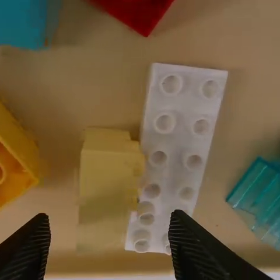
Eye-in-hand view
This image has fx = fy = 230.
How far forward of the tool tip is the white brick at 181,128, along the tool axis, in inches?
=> 1.1 inches
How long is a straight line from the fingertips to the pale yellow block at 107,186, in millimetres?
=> 18 millimetres
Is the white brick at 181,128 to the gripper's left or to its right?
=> right
